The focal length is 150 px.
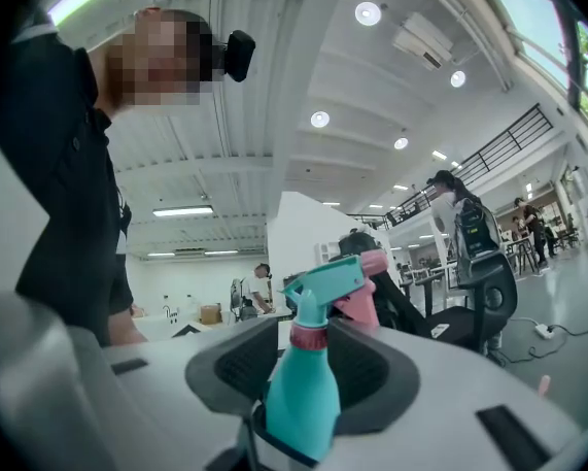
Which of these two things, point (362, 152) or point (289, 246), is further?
point (362, 152)

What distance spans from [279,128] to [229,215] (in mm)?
2730

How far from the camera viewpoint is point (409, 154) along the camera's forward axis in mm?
5083

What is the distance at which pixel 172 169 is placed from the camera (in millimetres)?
1894

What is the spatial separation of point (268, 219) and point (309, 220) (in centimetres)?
124.2

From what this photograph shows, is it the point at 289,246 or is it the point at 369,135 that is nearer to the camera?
the point at 289,246

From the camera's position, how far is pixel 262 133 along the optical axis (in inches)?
67.82

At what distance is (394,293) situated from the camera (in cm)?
57.7

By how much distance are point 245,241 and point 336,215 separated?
3127 mm

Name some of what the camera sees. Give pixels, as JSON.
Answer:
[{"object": "bottle", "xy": [303, 402]}, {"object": "collar", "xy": [309, 338]}]

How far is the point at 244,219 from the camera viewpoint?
390.2 centimetres

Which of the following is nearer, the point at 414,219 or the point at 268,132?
the point at 268,132

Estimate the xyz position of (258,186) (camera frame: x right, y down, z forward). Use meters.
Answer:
(-0.640, -0.902, 2.749)

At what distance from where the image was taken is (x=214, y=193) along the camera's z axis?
2.76 meters

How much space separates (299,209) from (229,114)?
3074 mm

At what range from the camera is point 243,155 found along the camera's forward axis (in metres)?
2.02

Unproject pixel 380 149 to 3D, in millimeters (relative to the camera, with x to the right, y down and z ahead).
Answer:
(3506, -3567, 5432)

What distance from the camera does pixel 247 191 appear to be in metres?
2.87
